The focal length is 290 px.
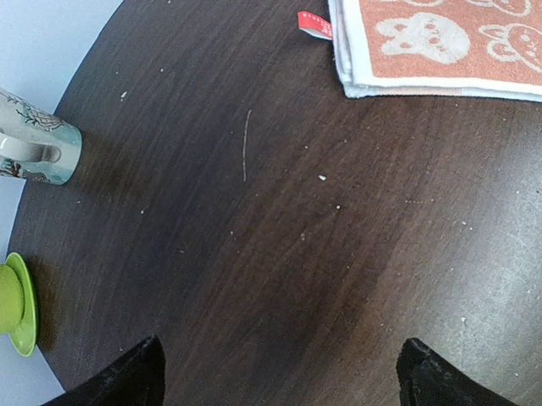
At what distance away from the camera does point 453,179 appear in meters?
0.152

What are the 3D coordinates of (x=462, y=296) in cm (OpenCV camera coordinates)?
(11.0, 5.1, 14.1)

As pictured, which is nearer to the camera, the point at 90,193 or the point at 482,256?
the point at 482,256

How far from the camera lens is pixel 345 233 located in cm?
17.0

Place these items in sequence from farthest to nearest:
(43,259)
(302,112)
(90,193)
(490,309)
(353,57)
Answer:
(43,259) > (90,193) > (302,112) > (353,57) > (490,309)

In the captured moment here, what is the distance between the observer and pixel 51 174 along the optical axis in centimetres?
24.8

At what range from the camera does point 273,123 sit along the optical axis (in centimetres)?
19.6

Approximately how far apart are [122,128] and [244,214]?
0.171m

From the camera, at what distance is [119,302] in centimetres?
22.1

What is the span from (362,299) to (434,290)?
0.044 metres

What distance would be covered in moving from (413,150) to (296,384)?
169 millimetres

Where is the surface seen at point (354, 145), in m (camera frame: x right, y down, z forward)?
(0.049, -0.043, 0.176)

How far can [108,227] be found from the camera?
0.777 ft

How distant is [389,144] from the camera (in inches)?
6.62

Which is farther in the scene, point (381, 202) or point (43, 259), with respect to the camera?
point (43, 259)

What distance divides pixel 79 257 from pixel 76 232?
2.8 cm

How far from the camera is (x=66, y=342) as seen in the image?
24.5 cm
